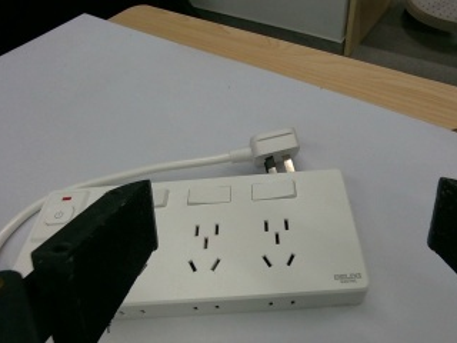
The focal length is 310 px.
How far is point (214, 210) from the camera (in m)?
0.202
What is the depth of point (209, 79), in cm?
33.9
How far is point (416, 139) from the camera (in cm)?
26.4
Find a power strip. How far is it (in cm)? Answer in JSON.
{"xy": [257, 253], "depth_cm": 18.2}
